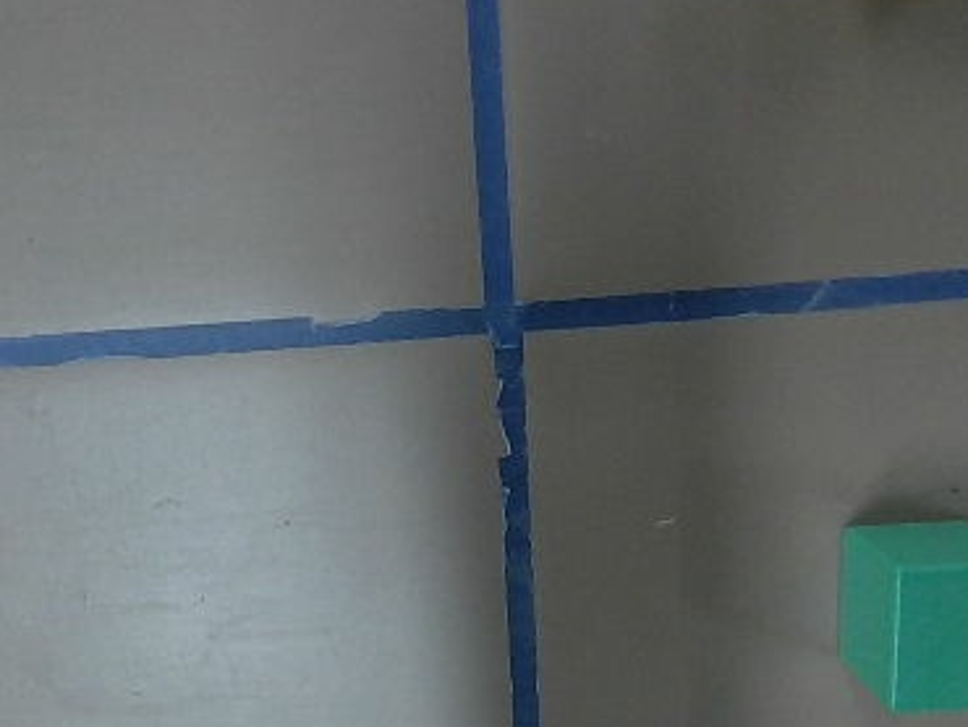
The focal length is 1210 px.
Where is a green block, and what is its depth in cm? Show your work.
Position in the image: (945, 600)
Edge pixels: (945, 524), (945, 710)
Apparent size = 710 - 524 = 186 px
Actual size ~ 6.3 cm
Distance from the camera = focal length * actual size / apparent size = 1210 * 6.3 / 186 = 41.0 cm
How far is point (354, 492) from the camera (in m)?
0.41
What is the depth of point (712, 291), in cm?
39.8
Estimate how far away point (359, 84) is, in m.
0.38
